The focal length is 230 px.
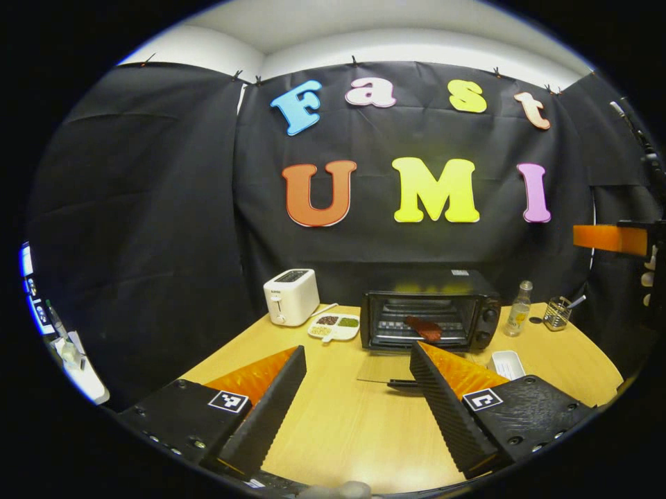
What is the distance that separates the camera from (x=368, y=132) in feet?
2.499

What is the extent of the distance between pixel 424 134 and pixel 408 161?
156 millimetres

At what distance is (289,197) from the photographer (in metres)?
0.853

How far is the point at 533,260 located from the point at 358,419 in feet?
2.841

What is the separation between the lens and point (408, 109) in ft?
2.300

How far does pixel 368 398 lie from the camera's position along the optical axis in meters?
0.334

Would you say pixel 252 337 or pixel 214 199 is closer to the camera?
pixel 252 337

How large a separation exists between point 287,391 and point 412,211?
0.762 m

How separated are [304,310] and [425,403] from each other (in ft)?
1.553

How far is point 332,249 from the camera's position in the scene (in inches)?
32.74

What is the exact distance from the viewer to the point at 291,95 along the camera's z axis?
782 millimetres

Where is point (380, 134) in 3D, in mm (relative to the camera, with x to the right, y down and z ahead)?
(172, -519, 750)

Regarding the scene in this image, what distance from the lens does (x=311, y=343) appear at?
21.81 inches

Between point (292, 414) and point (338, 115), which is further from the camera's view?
point (338, 115)

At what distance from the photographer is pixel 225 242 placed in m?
0.842

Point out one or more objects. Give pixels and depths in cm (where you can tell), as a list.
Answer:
- wire basket [556,313]
- black electric oven [433,314]: 55.6 cm
- bottle [519,308]: 40.1 cm
- white toaster [291,296]: 63.4 cm
- wooden table [348,429]
- white tray [508,362]: 31.3 cm

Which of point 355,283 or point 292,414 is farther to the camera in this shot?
point 355,283

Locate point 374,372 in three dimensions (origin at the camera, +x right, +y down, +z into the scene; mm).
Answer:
(83, 310, 415)
